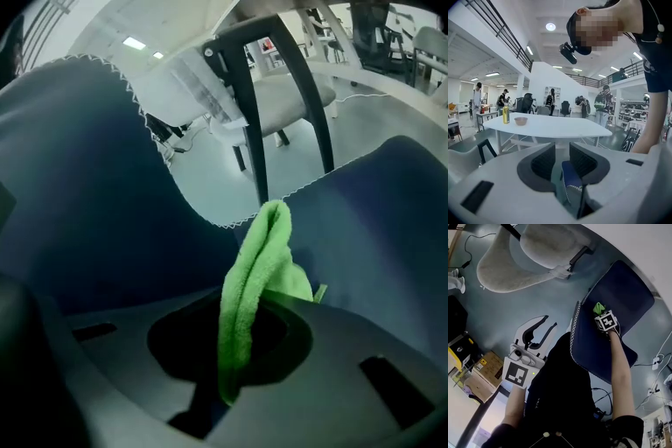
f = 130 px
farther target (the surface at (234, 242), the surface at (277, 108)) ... The surface at (277, 108)
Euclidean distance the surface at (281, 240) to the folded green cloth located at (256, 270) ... 2.6 cm
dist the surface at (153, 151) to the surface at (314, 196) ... 18.4 cm
